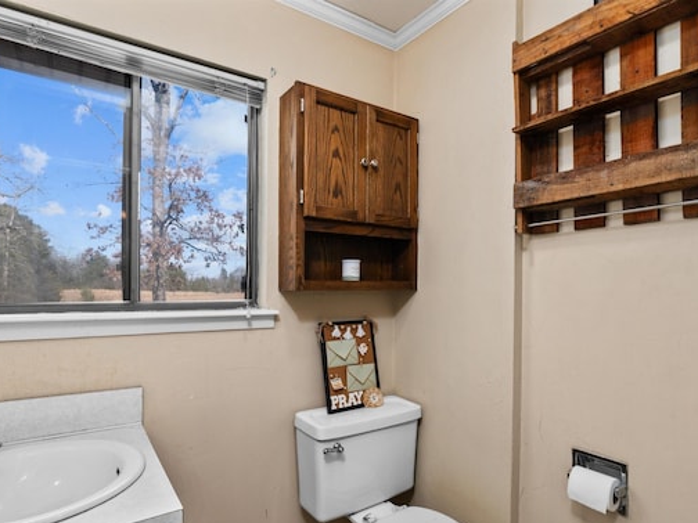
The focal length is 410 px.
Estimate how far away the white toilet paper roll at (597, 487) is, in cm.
124.8
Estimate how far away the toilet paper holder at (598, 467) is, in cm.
128.8
